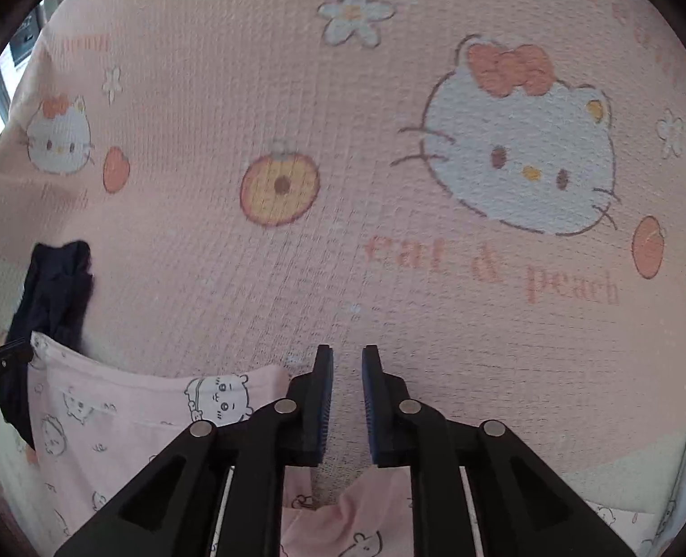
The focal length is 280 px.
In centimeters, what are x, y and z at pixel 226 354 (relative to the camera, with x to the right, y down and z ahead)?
(-10.3, 6.6, 22.1)

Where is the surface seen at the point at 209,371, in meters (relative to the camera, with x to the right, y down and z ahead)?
(-0.118, 0.081, 0.214)

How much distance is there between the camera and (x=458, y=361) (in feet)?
0.665

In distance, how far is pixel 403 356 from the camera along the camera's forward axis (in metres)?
0.210

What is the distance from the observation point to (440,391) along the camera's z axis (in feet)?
0.630

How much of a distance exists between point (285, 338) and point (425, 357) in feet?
0.382

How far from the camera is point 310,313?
0.236m

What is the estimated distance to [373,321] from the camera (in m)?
0.228

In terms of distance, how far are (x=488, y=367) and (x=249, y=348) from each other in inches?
8.00

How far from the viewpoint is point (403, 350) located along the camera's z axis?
213 mm

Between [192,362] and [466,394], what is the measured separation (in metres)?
0.238

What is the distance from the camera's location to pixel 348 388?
200 mm

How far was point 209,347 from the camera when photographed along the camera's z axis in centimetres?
22.6

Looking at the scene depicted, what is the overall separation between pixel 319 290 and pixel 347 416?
0.112 metres

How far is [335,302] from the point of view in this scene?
0.239 m

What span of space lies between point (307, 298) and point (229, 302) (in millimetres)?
77

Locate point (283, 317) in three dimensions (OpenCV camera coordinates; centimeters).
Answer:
(-5.2, 3.3, 23.6)
